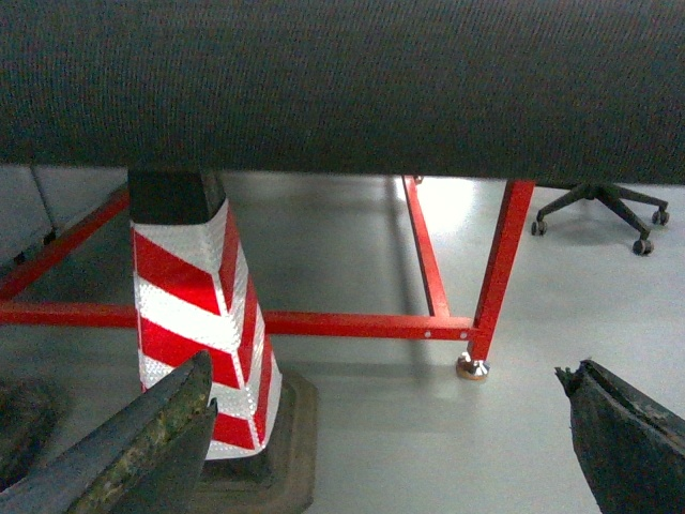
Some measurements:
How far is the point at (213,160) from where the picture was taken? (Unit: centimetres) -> 14.9 cm.
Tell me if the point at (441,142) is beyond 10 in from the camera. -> No.
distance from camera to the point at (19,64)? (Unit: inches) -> 5.1 in.
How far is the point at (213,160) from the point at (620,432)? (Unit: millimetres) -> 138 mm.
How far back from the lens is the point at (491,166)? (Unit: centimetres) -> 15.6 cm.
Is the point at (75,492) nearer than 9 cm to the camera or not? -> Yes.
